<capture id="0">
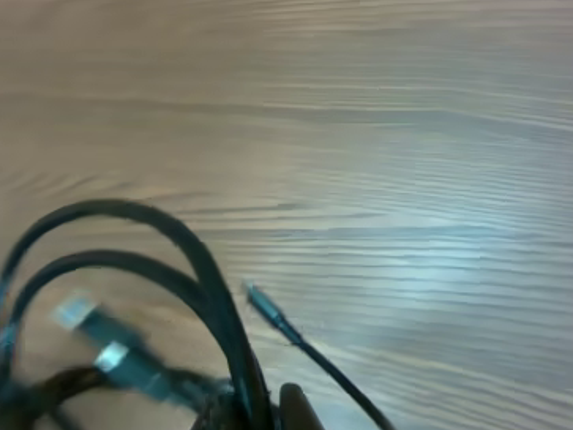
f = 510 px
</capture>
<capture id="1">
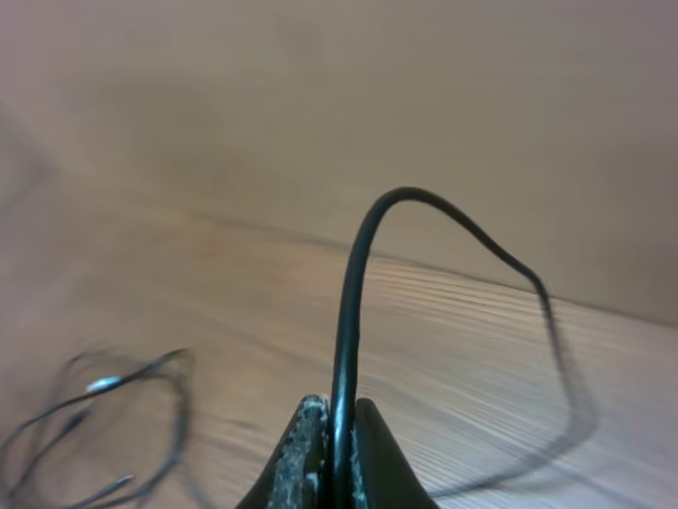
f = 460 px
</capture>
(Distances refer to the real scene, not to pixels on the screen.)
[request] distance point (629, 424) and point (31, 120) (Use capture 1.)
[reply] Going straight from point (629, 424) to point (31, 120) covers 103.1 cm.
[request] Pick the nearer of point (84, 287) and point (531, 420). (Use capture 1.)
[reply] In the comparison between point (84, 287) and point (531, 420), the closer to the camera is point (531, 420).
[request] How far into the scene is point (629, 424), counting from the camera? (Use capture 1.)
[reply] The distance between the lens and point (629, 424) is 40.1 cm.
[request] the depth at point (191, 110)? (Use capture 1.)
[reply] The distance from the camera to point (191, 110) is 56.7 cm.
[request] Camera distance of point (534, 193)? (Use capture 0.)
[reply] The scene depth at point (534, 193) is 44.1 cm.
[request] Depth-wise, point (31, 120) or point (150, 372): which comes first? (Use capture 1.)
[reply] Weighing point (31, 120) against point (150, 372) for camera distance, the nearer is point (150, 372).
